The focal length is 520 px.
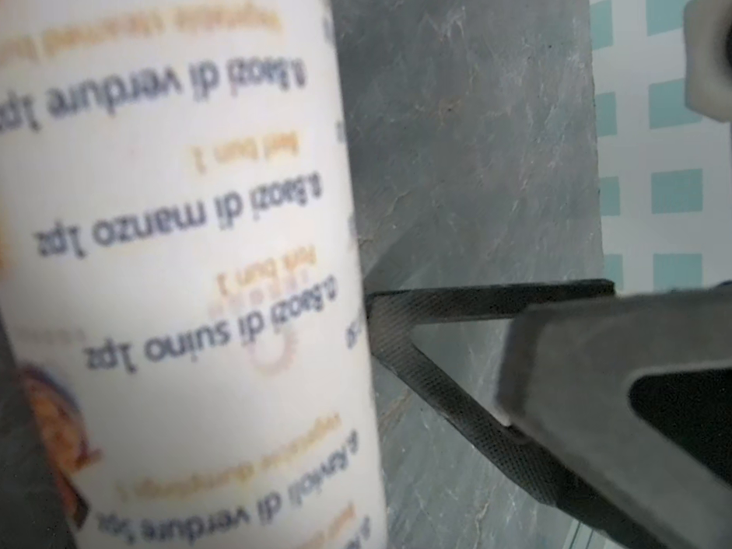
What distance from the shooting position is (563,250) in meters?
0.351

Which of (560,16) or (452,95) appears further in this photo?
(560,16)

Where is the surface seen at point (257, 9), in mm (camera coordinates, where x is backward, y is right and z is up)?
(-59, -13, 28)

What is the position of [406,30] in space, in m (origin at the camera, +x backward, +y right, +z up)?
(-0.184, 0.011, 0.075)

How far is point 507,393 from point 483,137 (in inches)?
6.65

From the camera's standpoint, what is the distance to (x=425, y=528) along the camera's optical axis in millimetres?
199

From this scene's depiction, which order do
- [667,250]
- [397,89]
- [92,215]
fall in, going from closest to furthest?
[92,215]
[397,89]
[667,250]

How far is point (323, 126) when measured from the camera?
0.069 metres

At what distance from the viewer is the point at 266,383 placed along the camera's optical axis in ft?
0.204

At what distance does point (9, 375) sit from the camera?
0.073 m

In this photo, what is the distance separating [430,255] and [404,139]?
41 millimetres

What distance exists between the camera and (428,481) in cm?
20.0

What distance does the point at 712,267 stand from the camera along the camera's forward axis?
45.5cm

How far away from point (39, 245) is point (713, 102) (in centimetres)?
17.6

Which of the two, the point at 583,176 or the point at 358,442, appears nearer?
the point at 358,442

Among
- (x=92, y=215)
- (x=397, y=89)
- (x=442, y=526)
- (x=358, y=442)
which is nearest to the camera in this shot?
(x=92, y=215)

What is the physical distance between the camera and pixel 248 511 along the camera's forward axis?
0.062 m

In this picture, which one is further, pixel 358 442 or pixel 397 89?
pixel 397 89

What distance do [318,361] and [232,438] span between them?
1.5cm

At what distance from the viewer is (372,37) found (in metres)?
0.166

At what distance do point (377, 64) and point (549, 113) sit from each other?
0.183 meters

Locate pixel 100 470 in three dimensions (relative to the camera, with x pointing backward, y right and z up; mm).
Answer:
(-58, -33, -23)
